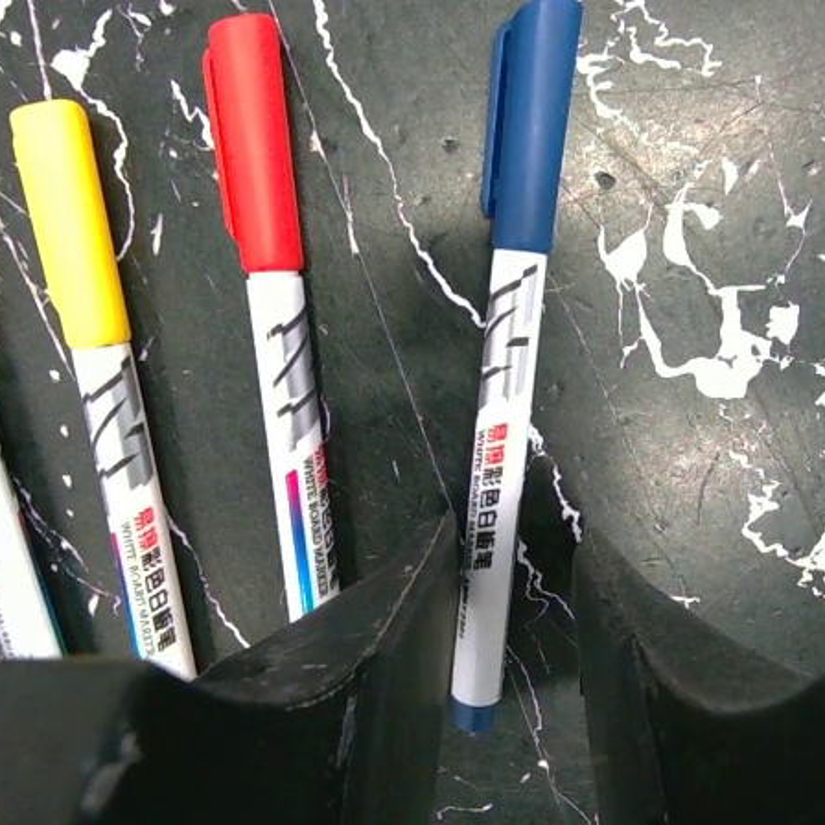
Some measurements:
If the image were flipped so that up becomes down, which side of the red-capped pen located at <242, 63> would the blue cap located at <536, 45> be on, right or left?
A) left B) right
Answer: B
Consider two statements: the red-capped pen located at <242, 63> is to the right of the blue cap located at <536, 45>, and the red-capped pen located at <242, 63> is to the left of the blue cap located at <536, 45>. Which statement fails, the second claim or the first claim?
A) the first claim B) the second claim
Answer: A
